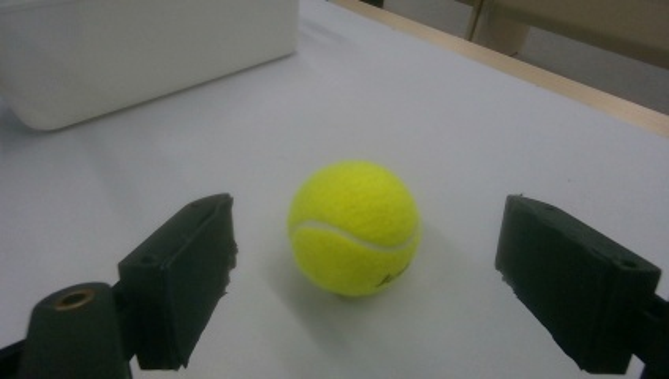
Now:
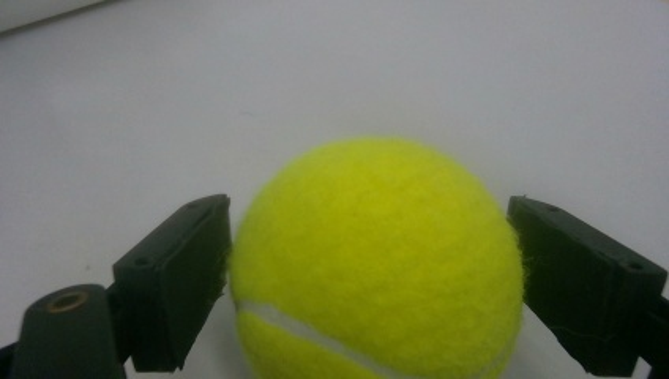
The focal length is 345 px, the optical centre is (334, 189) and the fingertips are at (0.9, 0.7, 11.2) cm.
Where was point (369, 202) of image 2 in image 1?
[350, 179]
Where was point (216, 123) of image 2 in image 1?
[260, 160]
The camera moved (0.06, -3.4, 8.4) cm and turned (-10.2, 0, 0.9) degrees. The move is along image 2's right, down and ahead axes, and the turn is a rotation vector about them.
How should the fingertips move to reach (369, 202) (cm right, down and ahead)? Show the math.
Same point in image 1: (350, 179)
Lens distortion: small
Without the rotation = (350, 179) rotated by (10.2, 0, -0.9) degrees = (350, 116)
Disparity in y = 116 - 202 = -86 px
Pixels from centre = 116 - 189 = -73 px
Depth = (focal length * move down - pixels from centre * move ahead) / disparity = (345 * (-3.4) - (-73) * 8.4) / (-86) = (-1173 - (-613.2)) / (-86) = -559.8 / (-86) = 6.5 cm
Right of the camera = (x - centre x) * depth / focal length = (369 - 334) * 6.5 / 345 = 0.7 cm
Down from the camera = (y - centre y) * depth / focal length = (202 - 189) * 6.5 / 345 = 0.2 cm
From the fingertips = (right, down, depth) - fingertips = (0.7, 0.2, 6.5) - (0.9, 0.7, 11.2) = (-0.2, -0.5, -4.7) cm
Between the fingers? no
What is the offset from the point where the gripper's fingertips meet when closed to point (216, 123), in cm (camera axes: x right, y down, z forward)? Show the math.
Same point in image 1: (260, 160)
Lens distortion: small
Without the rotation = (260, 160) rotated by (10.2, 0, -0.9) degrees = (257, 98)
Disparity in x = 257 - 216 = 41 px
Pixels from centre = 257 - 334 = -77 px
Depth = (focal length * move right - pixels from centre * move ahead) / disparity = (345 * 0.06 - (-77) * 8.4) / 41 = (20.7 - (-646.8)) / 41 = 667.5 / 41 = 16.3 cm
Right of the camera = (x - centre x) * depth / focal length = (216 - 334) * 16.3 / 345 = -5.6 cm
Down from the camera = (y - centre y) * depth / focal length = (123 - 189) * 16.3 / 345 = -3.1 cm
From the fingertips = (right, down, depth) - fingertips = (-5.6, -3.1, 16.3) - (0.9, 0.7, 11.2) = (-6.5, -3.8, 5.1) cm
Between the fingers? no
